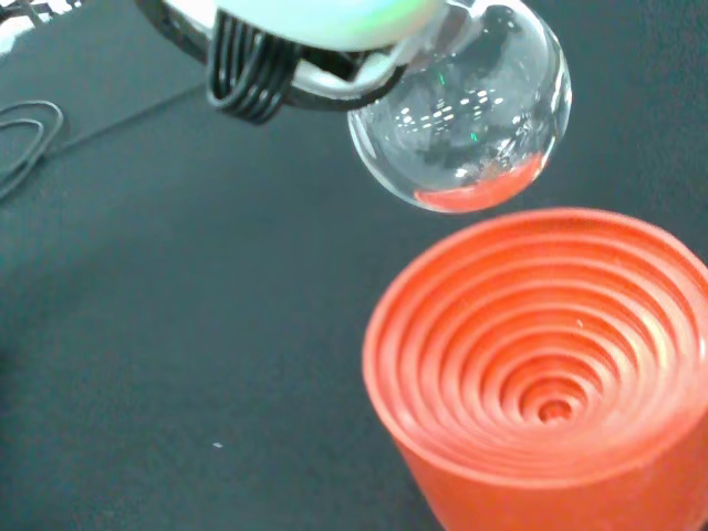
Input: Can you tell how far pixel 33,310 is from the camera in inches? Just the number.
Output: 14.3
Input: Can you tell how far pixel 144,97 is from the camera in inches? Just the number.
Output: 19.4
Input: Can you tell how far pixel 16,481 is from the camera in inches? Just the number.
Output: 11.3
